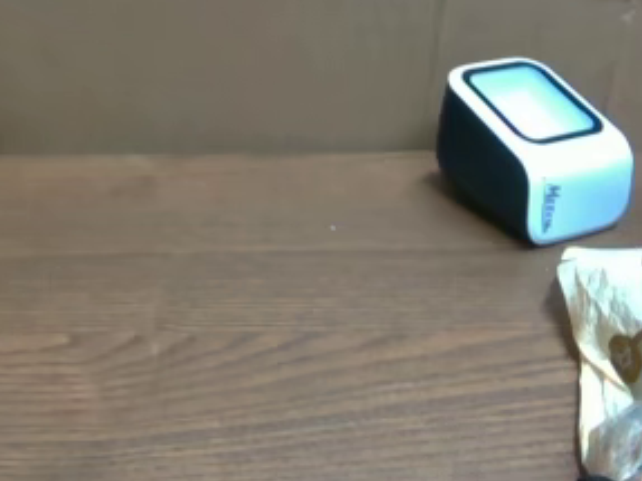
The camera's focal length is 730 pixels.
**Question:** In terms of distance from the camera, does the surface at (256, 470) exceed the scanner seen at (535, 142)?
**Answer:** No.

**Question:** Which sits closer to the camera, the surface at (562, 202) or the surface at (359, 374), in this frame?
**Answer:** The surface at (359, 374).

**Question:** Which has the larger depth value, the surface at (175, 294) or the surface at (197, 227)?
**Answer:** The surface at (197, 227).

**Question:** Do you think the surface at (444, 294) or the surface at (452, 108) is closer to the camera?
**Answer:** The surface at (444, 294).

